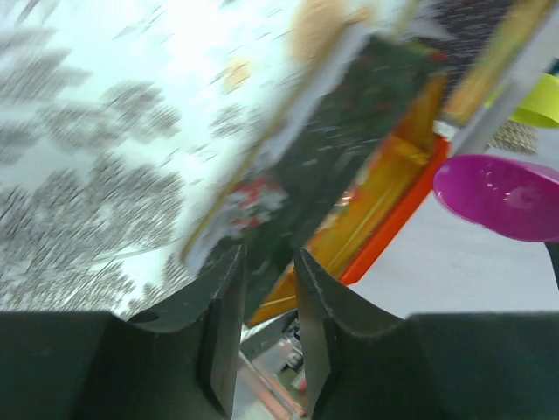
**Give me the depth of the spot at (395, 176). (in m) Just the number.**
0.318

**Please estimate how far the spot at (17, 309) lies from the spot at (176, 101). (in m) Just the number.**
0.100

**The spot at (236, 134) or the spot at (176, 101), which one's closer?**
spot at (176, 101)

**How much distance lies between the spot at (172, 304) and the spot at (236, 134), point to point? (in m) Just the number.**
0.100

**Depth reading at the spot at (172, 304)? (in m) Just the number.**
0.083

